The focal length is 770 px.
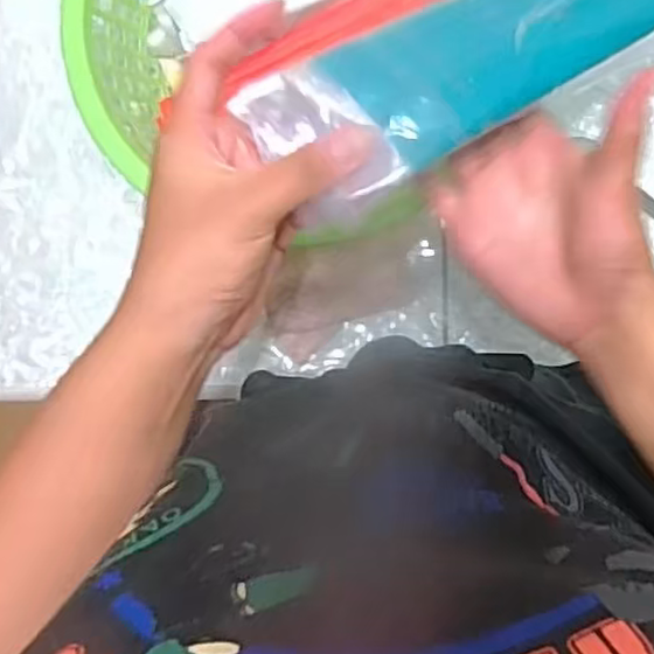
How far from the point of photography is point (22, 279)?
0.681 metres

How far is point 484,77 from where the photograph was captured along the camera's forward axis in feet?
1.104

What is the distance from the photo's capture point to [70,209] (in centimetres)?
67.9

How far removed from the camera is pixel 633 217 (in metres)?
0.341

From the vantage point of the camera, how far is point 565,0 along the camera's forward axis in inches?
13.70

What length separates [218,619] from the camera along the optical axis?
254 mm

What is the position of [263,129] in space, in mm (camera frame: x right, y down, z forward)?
(-28, -92, 347)

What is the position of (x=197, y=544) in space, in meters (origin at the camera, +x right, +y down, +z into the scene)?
(-0.042, 0.073, 0.295)

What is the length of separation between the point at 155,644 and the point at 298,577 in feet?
0.163

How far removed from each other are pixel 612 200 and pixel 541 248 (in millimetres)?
53

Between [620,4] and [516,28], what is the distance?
0.059 meters

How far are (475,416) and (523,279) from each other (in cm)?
7.5

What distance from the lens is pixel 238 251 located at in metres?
0.331

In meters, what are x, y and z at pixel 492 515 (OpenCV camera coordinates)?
(0.066, 0.071, 0.309)

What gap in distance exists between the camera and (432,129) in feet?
1.081

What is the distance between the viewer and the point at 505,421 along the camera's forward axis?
1.208 ft

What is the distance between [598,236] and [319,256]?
0.993 feet
